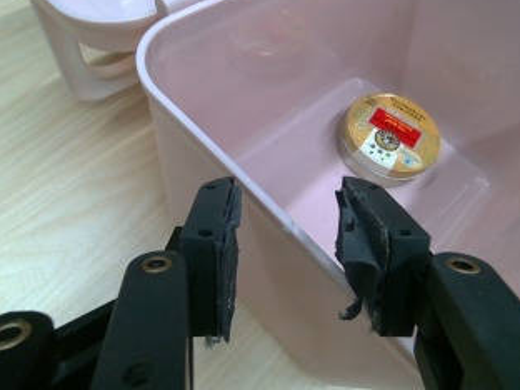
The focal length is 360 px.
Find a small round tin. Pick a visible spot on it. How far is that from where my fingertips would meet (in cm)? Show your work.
Where the fingertips would meet: pixel (289, 214), depth ≈ 11.4 cm
Small round tin: pixel (389, 139), depth ≈ 25.4 cm
Forward = object depth − fingertip depth = 25.4 − 11.4 = 14.0 cm
Right of the fingertips ≈ 8.2 cm
Down from the fingertips ≈ -4.3 cm
Straight-line distance = √(forward² + right² + down²) = √(14.0² + 8.2² + (-4.3)²) = 16.8 cm
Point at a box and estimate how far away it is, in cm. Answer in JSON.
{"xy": [259, 62], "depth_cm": 20.3}
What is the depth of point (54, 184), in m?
0.23
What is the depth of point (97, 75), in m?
0.23
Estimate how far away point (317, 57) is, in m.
0.25
